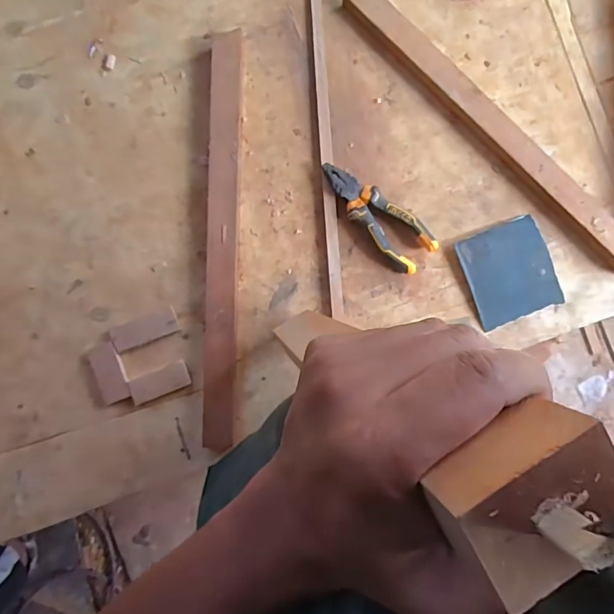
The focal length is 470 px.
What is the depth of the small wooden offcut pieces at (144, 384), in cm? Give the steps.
Edges: (88, 361), (179, 329)
Physical size parallel to the image plane ≈ 11.1 cm
Size in the image = √((179 − 88)² + (361 − 329)²) = 96 px
Distance from the camera = focal length × physical size / size in the image = 470 × 11.1 / 96 = 54.3 cm
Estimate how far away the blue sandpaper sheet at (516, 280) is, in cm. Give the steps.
Edges: (491, 226), (524, 316)
Physical size parallel to the image plane ≈ 11.4 cm
Size in the image = √((524 − 491)² + (316 − 226)²) = 96 px
Distance from the camera = focal length × physical size / size in the image = 470 × 11.4 / 96 = 55.8 cm
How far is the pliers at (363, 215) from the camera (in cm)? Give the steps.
Edges: (322, 164), (416, 267)
Physical size parallel to the image plane ≈ 16.2 cm
Size in the image = √((416 − 322)² + (267 − 164)²) = 139 px
Distance from the camera = focal length × physical size / size in the image = 470 × 16.2 / 139 = 54.8 cm
